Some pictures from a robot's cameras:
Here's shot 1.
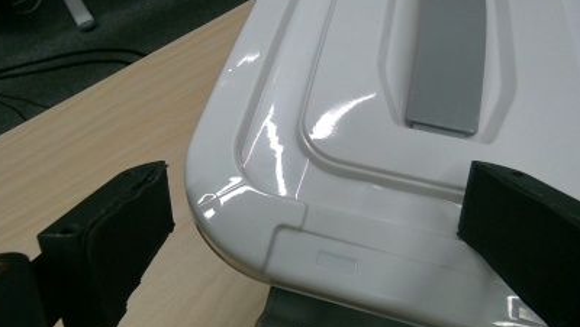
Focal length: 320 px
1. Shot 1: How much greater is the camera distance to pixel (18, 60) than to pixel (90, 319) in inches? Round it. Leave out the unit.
47
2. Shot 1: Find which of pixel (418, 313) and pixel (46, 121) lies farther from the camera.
pixel (46, 121)
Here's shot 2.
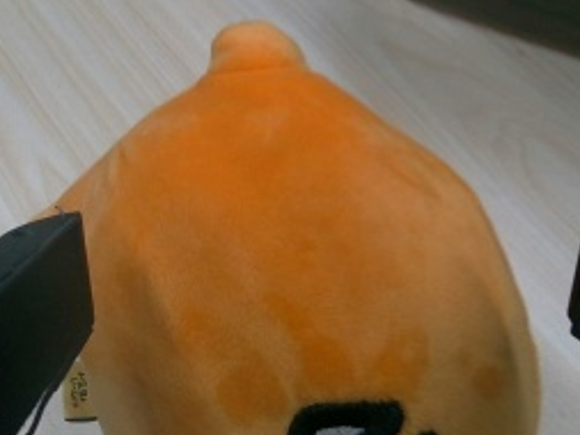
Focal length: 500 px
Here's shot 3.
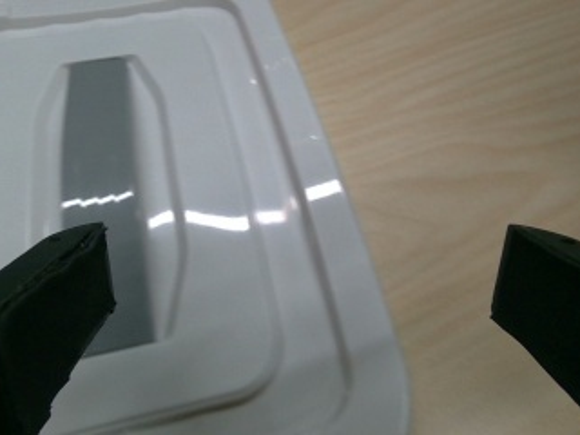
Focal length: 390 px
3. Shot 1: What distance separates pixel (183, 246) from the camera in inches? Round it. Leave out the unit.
9
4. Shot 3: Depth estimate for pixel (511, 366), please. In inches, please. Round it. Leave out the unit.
5
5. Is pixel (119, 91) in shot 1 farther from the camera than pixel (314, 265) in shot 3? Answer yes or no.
Yes
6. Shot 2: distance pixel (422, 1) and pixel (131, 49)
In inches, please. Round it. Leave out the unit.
6
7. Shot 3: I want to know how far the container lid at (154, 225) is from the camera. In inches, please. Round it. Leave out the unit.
6
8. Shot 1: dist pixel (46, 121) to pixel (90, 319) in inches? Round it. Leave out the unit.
12
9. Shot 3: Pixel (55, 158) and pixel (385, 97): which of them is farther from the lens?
pixel (385, 97)
